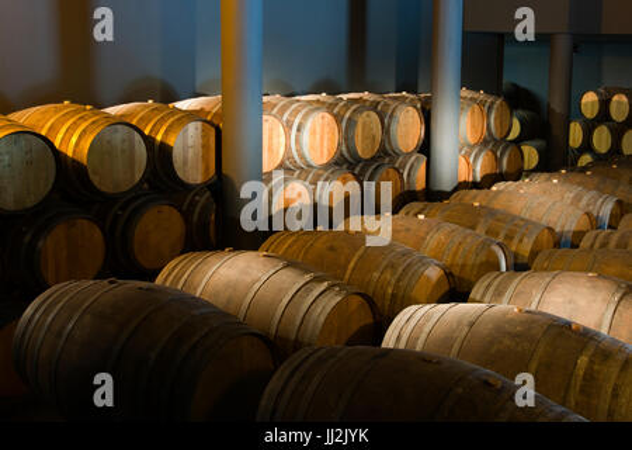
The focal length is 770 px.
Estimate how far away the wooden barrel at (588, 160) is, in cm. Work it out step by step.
Opposite edges: (576, 165), (597, 156)
Real span ≈ 38.7 cm
Span in pixels = sqrt((597 - 576)^2 + (165 - 156)^2) = 23 px
Depth = focal length * real span / span in pixels = 770 * 38.7 / 23 = 1295.6 cm
